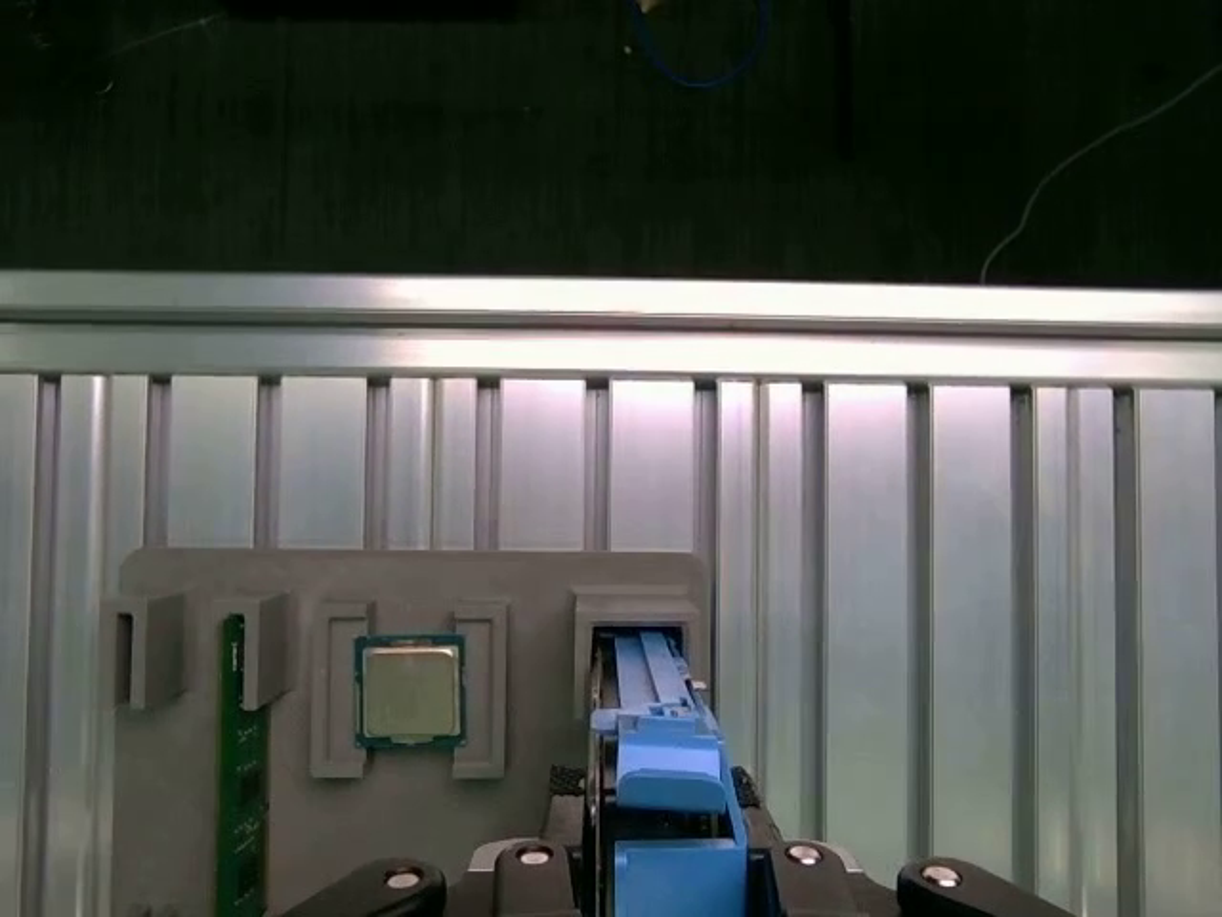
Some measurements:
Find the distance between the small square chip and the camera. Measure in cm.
24.9 centimetres
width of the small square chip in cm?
3.5 centimetres
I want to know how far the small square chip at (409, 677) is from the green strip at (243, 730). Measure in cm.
5.6 centimetres
